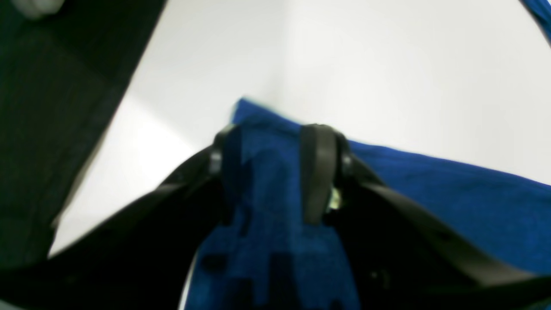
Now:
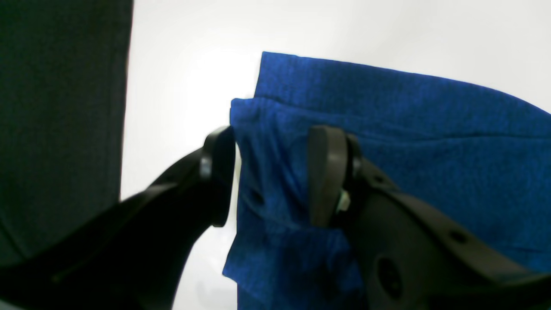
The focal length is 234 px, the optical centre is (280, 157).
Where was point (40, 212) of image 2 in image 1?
out of view
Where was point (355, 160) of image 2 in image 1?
on the gripper
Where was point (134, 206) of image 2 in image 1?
on the gripper
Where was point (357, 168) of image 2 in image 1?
on the gripper
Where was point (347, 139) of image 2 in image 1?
on the gripper
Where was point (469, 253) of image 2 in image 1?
on the gripper
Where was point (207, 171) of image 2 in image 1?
on the gripper
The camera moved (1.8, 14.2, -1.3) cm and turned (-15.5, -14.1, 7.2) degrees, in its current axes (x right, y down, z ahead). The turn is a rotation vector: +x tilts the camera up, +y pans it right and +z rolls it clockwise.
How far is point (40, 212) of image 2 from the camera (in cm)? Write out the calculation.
Match in image 1: out of view, so can't triangulate
Estimated depth ≈ 16.5 cm
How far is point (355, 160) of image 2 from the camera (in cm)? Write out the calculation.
Match in image 1: it moves with the camera, so can't triangulate
Estimated depth ≈ 8.7 cm
